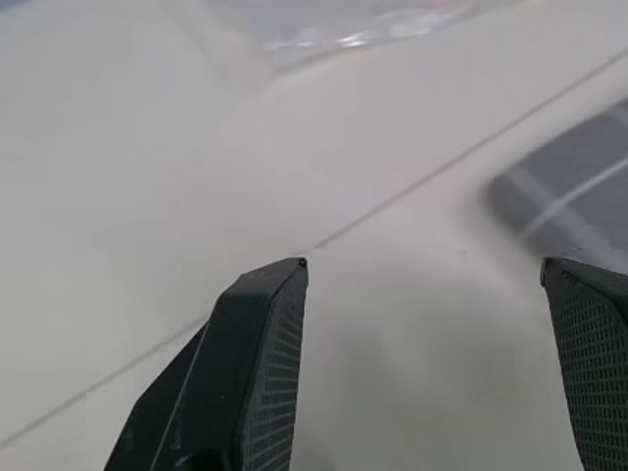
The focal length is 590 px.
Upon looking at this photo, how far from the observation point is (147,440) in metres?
0.064

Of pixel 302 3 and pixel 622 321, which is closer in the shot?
pixel 622 321

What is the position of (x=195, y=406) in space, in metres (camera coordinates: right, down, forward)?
(-0.013, 0.018, 0.064)

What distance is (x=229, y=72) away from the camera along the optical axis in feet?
0.980

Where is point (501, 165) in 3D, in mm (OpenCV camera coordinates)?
(65, -24, 199)

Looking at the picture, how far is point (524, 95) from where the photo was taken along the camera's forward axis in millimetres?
226

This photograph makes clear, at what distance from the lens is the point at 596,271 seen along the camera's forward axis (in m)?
0.090

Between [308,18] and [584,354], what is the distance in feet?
0.879

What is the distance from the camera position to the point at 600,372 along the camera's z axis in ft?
0.247

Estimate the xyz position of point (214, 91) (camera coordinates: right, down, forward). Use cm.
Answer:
(-4.8, -7.0, 28.9)

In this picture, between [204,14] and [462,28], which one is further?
[204,14]

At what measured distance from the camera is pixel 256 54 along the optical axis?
300mm

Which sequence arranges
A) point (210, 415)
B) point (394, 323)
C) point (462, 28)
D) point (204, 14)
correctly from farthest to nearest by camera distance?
1. point (204, 14)
2. point (462, 28)
3. point (394, 323)
4. point (210, 415)

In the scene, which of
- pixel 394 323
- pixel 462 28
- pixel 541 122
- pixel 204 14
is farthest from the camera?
pixel 204 14

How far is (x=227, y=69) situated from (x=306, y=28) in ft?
0.150

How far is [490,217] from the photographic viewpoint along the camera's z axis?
0.183 meters

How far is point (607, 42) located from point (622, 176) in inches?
3.62

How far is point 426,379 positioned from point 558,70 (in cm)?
15.6

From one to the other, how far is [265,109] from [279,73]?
0.028 m

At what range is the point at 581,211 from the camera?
0.558 feet

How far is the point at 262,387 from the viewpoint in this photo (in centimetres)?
6.9

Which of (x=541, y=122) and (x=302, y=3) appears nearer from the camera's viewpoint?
(x=541, y=122)

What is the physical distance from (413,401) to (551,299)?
0.050 meters
